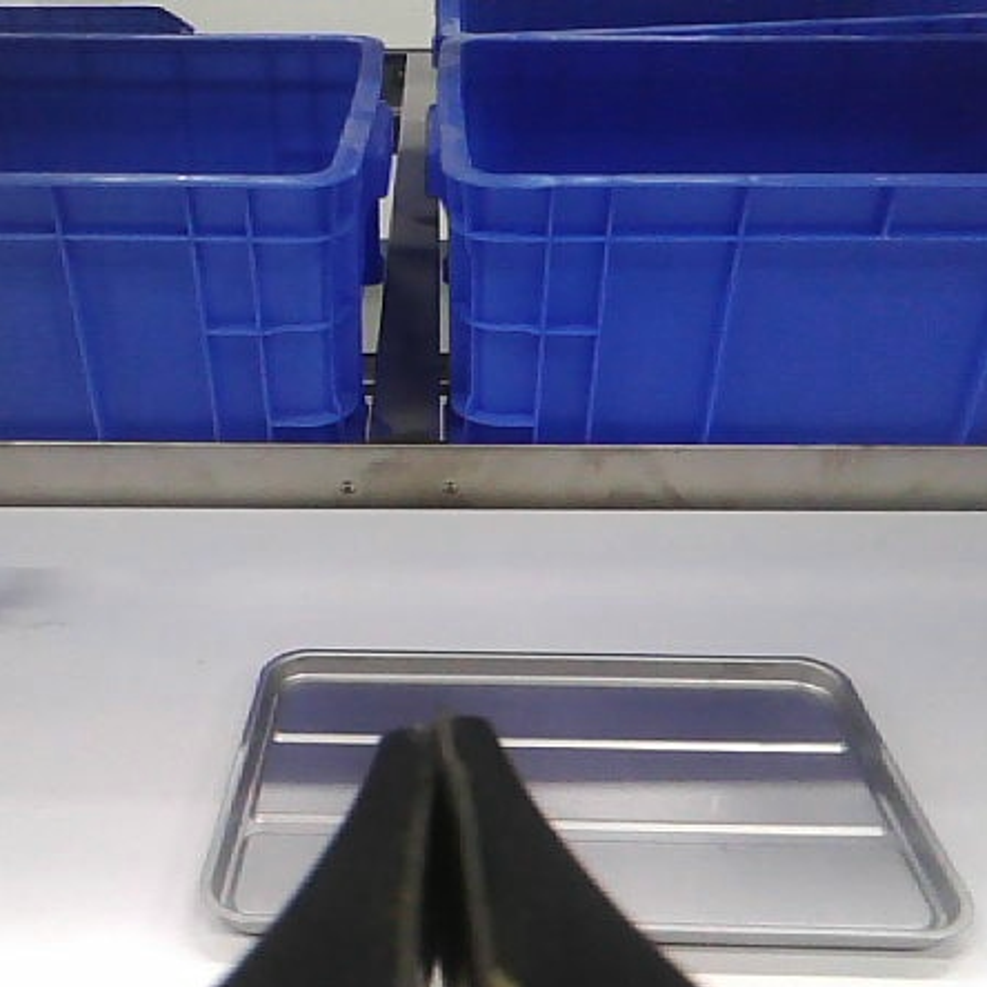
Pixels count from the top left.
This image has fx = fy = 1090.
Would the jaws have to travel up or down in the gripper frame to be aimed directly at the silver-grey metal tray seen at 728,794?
down
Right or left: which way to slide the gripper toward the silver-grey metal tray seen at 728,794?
right
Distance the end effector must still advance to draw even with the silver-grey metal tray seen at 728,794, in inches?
9.1
